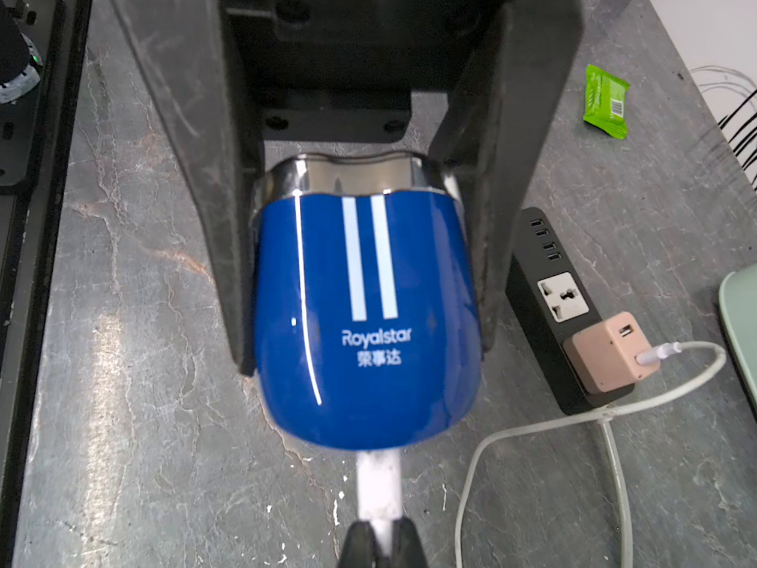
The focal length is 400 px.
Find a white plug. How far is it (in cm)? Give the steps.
Position in the image: (379, 482)
Endpoints: (357, 503), (402, 501)
Size in the image = sqrt((402 - 357)^2 + (503 - 501)^2) = 45 px
Real size: about 1.0 cm
Depth = focal length * real size / size in the image = 400 * 1.0 / 45 = 8.9 cm
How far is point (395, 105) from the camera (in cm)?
12.9
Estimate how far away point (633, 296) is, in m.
0.374
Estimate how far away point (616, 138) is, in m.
0.453
